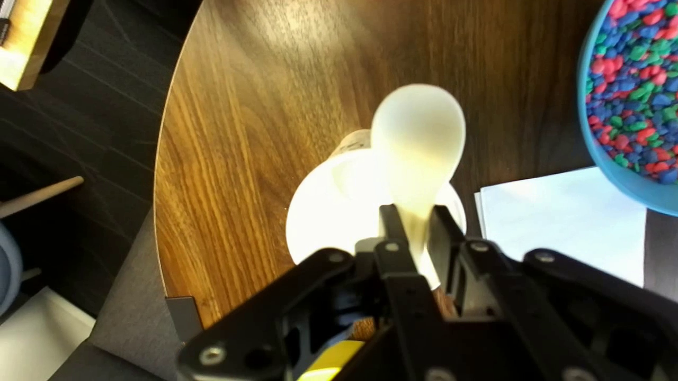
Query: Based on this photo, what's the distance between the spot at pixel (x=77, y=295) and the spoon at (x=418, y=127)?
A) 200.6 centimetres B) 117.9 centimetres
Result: A)
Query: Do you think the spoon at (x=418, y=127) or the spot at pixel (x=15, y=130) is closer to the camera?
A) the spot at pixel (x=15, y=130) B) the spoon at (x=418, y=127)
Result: B)
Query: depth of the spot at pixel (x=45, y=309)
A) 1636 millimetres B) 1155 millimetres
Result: A)
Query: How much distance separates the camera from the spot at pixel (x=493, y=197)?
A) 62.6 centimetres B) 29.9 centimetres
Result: B)
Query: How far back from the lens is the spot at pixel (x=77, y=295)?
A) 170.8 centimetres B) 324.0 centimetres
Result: A)
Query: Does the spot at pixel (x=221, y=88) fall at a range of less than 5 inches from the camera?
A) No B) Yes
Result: A)
